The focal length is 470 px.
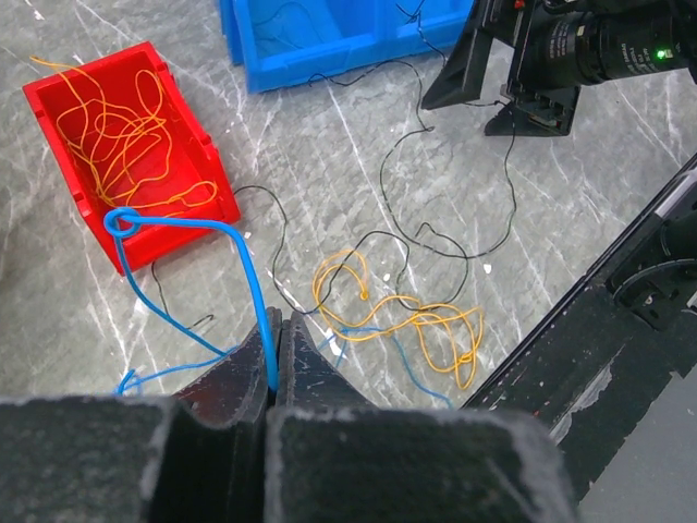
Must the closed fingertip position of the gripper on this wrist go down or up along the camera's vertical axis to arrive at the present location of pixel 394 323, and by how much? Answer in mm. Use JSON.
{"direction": "down", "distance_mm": 40}

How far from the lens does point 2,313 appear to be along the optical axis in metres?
0.39

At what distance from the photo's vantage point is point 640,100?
609 millimetres

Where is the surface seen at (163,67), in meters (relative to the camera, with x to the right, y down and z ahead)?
(-0.170, -0.179, 0.417)

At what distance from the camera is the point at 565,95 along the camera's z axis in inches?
17.09

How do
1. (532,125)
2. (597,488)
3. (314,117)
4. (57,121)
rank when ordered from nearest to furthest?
(57,121)
(597,488)
(532,125)
(314,117)

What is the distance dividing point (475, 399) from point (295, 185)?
27.0cm

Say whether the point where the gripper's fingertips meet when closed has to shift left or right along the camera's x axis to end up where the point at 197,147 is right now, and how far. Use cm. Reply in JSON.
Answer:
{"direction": "left", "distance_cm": 11.5}

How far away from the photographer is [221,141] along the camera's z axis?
1.594ft

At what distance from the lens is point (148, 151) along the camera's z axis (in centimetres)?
46.0

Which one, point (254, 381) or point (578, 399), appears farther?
point (578, 399)

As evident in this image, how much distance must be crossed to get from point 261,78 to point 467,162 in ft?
0.78

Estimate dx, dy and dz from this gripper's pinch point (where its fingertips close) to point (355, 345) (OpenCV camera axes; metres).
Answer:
(0.026, 0.060, 0.292)

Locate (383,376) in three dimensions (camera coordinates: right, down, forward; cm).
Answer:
(3.1, 10.5, 43.6)

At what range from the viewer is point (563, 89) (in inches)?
16.93

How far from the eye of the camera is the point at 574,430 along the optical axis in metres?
0.45

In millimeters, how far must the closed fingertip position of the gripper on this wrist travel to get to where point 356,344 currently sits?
300

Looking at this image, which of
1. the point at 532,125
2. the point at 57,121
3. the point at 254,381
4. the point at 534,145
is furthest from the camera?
the point at 534,145

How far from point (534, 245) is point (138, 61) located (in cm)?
43.3

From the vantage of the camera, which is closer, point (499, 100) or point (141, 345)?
point (141, 345)

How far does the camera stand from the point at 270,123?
504 mm

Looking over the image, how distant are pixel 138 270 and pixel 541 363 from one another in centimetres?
39.4

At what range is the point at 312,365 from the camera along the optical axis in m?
0.10

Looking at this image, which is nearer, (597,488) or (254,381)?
(254,381)

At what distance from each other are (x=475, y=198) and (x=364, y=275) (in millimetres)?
154

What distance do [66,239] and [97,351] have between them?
0.372ft

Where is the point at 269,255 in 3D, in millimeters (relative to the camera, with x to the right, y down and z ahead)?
(-78, -6, 454)
